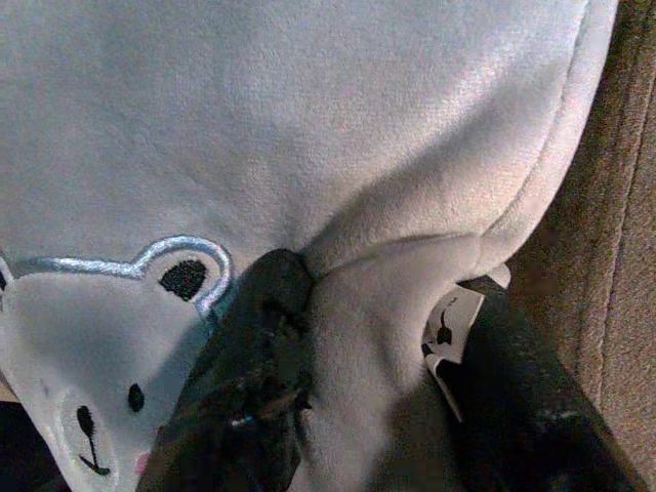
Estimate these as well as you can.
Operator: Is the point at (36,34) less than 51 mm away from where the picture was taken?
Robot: No.
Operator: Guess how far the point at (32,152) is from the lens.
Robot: 95 mm.
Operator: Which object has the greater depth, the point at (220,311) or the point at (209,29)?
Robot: The point at (220,311).
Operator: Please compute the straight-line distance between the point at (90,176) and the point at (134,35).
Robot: 34 mm.
